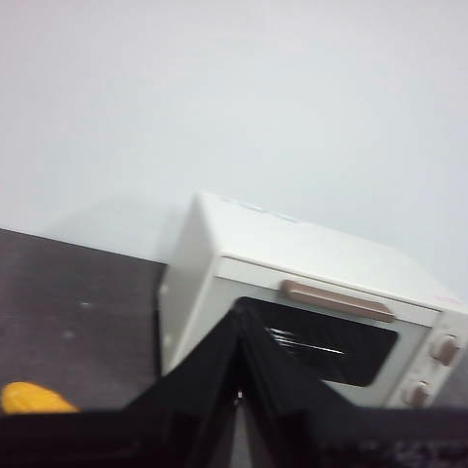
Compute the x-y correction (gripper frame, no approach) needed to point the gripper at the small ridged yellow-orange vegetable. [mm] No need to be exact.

202 mm to the left, 215 mm down

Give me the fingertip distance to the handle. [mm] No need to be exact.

335 mm

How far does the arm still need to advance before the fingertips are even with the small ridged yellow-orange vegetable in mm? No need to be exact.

229 mm

